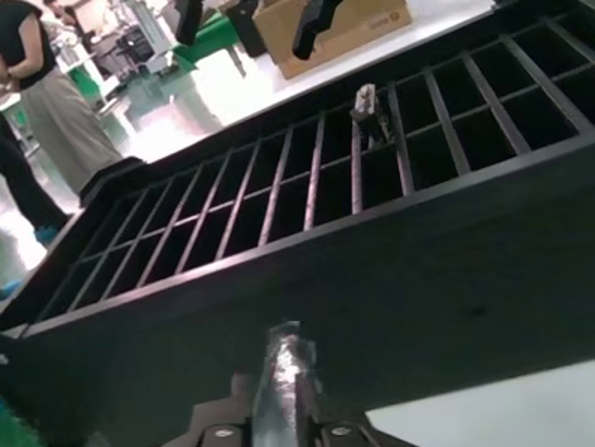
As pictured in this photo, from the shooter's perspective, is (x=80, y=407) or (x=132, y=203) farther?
(x=132, y=203)

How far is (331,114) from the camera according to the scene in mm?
642

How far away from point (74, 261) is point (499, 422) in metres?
0.420

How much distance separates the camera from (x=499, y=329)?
415 millimetres

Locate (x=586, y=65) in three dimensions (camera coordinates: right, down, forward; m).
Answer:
(0.225, -0.124, 0.476)

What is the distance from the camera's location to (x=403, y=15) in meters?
1.241

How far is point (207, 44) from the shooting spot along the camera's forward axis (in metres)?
2.969

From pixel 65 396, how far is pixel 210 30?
2.739 metres

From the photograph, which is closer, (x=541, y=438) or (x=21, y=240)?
(x=541, y=438)

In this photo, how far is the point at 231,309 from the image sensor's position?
1.370ft

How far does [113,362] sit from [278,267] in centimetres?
15.8

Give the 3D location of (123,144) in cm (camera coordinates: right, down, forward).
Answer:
(-147.5, -66.5, 483.6)

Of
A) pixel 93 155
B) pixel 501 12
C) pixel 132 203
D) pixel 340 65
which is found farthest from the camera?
pixel 93 155

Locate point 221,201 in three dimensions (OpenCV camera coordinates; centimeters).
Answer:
(-7.8, -2.2, 59.5)

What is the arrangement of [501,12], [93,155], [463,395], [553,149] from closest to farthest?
[553,149], [463,395], [501,12], [93,155]

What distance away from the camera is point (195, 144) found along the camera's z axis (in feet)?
2.267

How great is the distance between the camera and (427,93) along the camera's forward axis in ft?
1.973

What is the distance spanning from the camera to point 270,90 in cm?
129.2

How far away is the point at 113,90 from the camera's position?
722.0 centimetres

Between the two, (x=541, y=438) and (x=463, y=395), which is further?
(x=463, y=395)

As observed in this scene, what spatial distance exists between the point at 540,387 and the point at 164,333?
257 millimetres

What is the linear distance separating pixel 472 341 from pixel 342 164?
0.607 ft

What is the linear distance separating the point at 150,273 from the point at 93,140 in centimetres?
247.5
